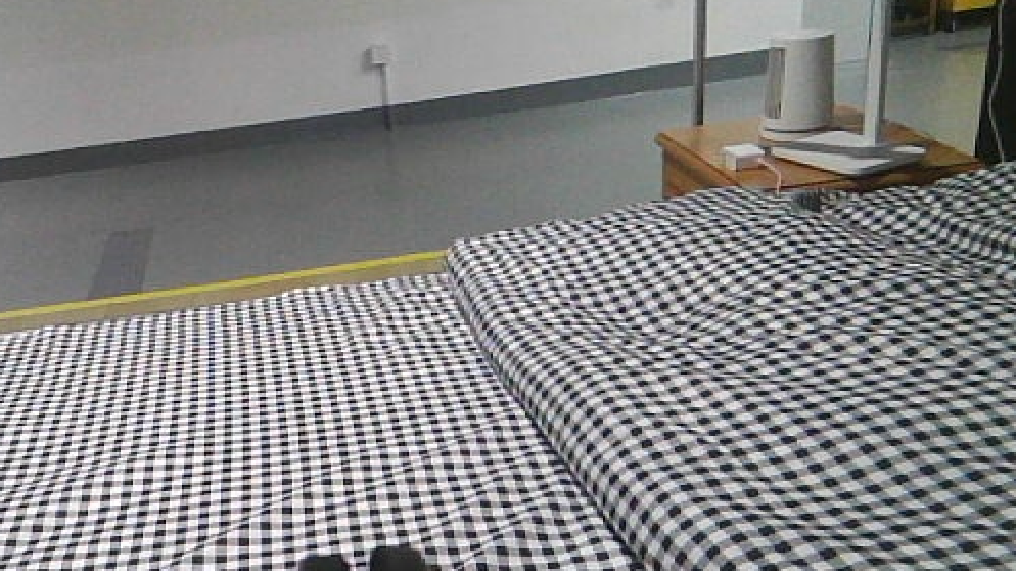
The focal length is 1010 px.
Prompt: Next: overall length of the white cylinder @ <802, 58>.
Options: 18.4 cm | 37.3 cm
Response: 18.4 cm

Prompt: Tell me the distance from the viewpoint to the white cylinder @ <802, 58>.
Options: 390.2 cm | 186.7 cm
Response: 186.7 cm

